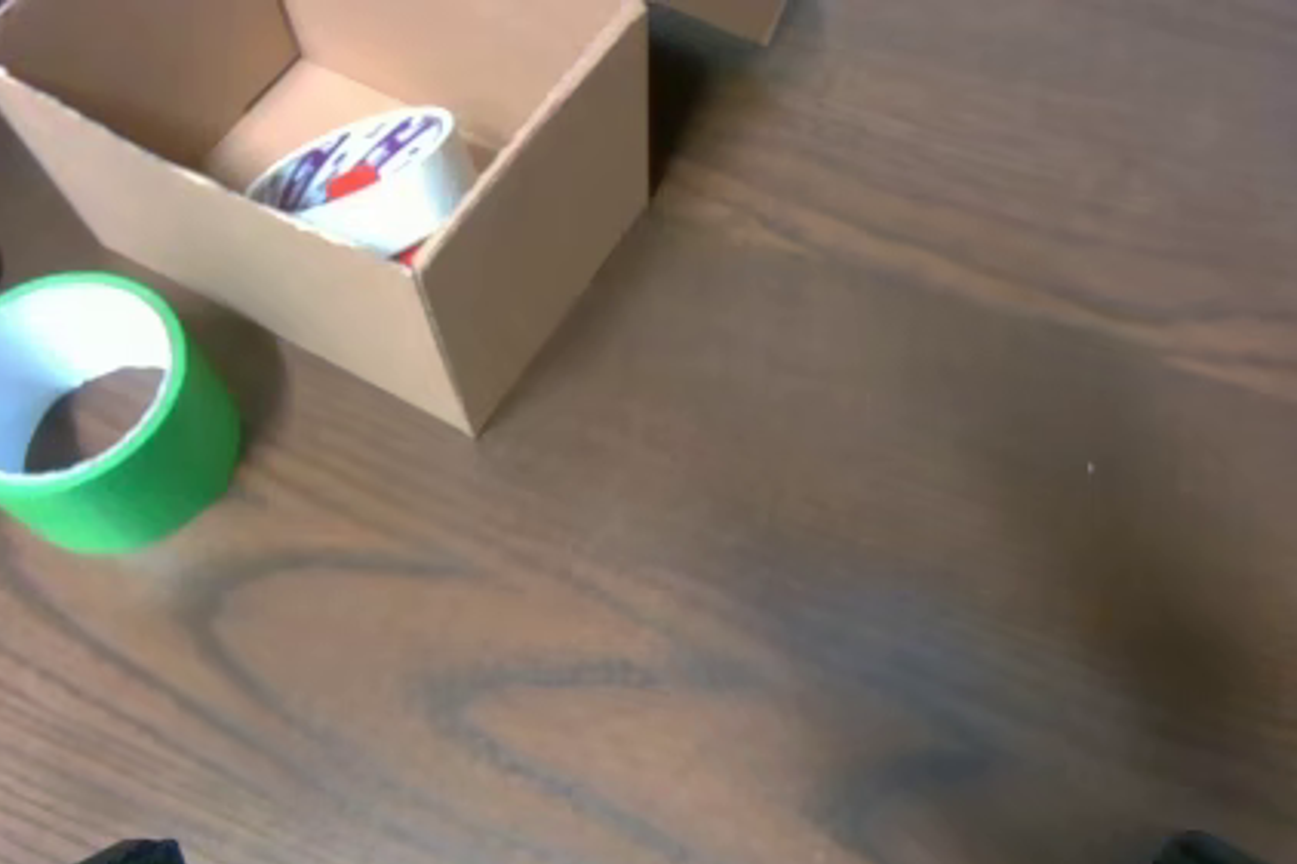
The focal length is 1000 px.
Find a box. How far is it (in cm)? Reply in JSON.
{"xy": [155, 93], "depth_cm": 39.8}
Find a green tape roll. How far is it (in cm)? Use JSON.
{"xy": [72, 327], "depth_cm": 36.5}
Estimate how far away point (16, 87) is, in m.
0.33
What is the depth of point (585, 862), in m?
0.32
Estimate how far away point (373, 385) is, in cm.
39.0
